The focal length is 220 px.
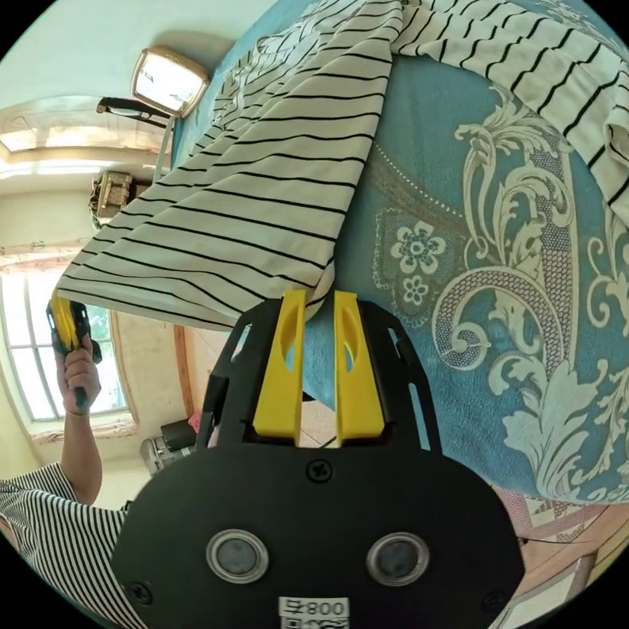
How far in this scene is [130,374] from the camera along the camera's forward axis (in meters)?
2.602

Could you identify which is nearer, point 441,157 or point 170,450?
point 441,157

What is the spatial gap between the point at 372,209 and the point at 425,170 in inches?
2.12

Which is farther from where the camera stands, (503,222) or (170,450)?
(170,450)

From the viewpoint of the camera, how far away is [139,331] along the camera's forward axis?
2634mm

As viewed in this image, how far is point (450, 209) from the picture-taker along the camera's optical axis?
0.126 meters

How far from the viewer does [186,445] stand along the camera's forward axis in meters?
3.022

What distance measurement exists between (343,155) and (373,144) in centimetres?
3.3

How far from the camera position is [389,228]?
161 mm

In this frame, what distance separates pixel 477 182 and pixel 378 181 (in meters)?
0.081

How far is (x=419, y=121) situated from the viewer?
125 millimetres

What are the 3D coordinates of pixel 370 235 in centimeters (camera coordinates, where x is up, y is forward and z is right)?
(6.5, 17.3, 4.6)

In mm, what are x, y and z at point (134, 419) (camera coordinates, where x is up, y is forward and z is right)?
(-1758, 2690, -2902)

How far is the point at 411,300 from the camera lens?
0.153 m

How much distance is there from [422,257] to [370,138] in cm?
11.3

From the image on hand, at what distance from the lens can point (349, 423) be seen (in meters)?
0.063

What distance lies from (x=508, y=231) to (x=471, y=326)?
6.6 centimetres

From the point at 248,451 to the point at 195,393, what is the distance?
386.0cm

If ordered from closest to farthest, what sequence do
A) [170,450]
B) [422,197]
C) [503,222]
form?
[503,222] < [422,197] < [170,450]

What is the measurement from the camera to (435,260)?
0.139 meters

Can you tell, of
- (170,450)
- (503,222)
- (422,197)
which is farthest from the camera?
(170,450)

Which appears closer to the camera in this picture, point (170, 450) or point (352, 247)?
point (352, 247)

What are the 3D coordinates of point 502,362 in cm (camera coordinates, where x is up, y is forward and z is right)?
(-3.3, 11.0, 11.8)
